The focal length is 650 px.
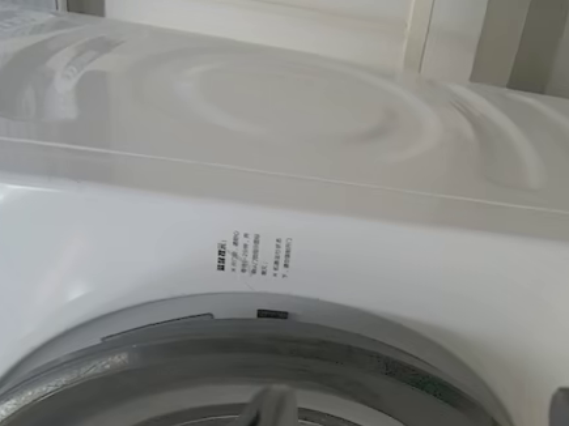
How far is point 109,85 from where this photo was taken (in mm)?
634

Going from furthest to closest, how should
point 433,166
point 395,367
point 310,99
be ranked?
point 310,99, point 433,166, point 395,367

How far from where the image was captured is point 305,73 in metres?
0.79

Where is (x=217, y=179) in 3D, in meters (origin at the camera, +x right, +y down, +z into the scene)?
(-0.044, -0.021, 0.465)

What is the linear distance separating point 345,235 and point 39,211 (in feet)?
0.64

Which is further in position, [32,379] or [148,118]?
[148,118]

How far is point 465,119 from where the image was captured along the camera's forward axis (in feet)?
2.37

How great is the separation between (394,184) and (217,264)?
149mm

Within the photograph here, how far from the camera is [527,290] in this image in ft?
1.49

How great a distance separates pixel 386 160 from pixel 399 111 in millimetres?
171

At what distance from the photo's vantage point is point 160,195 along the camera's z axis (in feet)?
1.44

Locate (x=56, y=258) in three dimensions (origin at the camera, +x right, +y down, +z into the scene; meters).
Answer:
(-0.148, 0.032, 0.456)

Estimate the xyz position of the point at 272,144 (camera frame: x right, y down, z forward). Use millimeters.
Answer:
(-8, -53, 544)

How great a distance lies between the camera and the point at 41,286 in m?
0.47

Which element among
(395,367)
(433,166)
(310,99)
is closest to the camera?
(395,367)

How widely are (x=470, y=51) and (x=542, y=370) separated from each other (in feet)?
3.64

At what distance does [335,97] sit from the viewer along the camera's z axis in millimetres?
714

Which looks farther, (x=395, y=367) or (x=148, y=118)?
(x=148, y=118)

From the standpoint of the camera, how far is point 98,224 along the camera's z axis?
44.7cm

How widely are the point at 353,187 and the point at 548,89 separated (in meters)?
0.90

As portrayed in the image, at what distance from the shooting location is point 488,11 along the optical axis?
140.3cm

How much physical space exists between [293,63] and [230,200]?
43.2 cm

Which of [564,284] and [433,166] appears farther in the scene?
[433,166]
